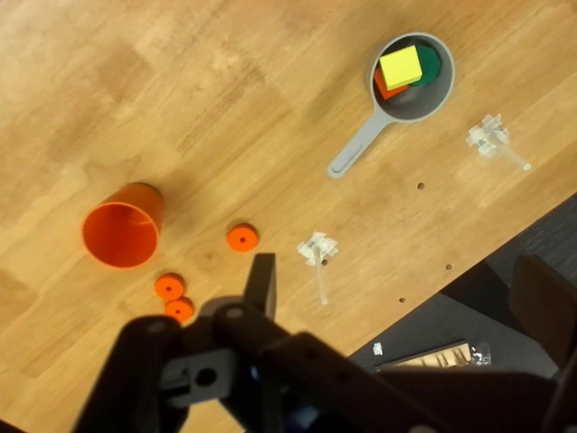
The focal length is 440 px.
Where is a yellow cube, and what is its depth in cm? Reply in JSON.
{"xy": [401, 67], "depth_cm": 42.3}
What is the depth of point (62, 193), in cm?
51.2
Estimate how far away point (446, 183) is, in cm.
55.5
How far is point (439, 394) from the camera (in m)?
0.089
